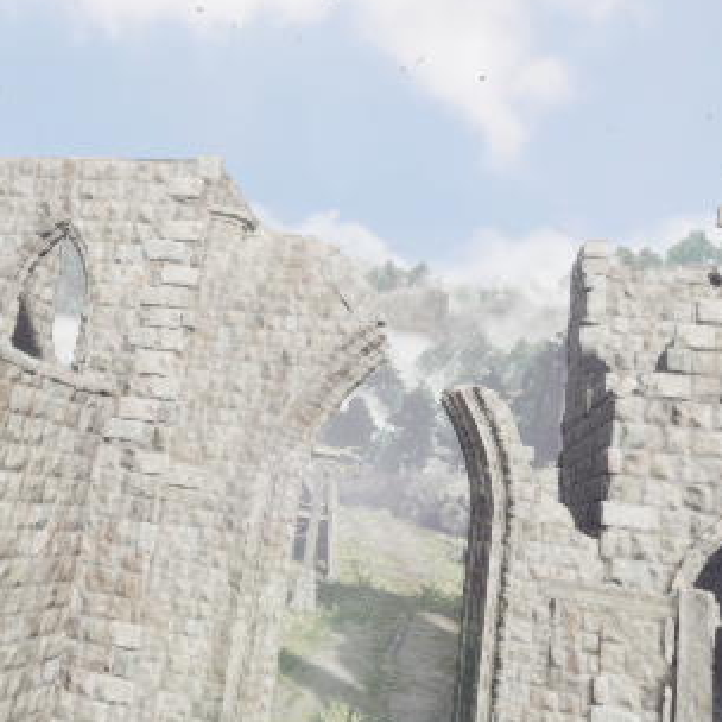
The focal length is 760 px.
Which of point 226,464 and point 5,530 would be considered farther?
point 226,464

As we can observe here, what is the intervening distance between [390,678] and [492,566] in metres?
7.80

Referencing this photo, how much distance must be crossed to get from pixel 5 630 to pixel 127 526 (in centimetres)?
259

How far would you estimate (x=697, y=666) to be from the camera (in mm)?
7301

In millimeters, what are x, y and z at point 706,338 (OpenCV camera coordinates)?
(5255, -349, 12668)

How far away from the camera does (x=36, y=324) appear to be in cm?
1784

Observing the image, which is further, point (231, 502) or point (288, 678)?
point (288, 678)

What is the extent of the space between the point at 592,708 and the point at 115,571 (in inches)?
303

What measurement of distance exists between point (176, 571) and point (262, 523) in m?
1.71

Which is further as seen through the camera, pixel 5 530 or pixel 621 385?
pixel 621 385

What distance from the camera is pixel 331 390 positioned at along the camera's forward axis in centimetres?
1330

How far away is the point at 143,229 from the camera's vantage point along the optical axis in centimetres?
1384

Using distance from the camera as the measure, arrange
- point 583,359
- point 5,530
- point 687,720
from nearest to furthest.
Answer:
point 687,720
point 5,530
point 583,359

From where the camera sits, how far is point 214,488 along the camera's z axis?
13.0 meters

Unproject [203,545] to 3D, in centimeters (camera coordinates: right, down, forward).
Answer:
(-279, 318, 1286)

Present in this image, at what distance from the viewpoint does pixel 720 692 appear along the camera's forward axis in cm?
1649

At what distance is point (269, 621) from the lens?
12.6 meters

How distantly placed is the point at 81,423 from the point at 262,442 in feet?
10.2

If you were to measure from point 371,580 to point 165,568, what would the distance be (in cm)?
1695

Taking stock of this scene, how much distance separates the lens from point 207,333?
13.5m

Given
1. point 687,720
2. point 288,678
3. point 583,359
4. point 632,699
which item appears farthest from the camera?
point 288,678

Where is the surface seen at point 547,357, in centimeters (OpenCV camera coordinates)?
(1469, -27, 6481)

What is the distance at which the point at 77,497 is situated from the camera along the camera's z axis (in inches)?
487
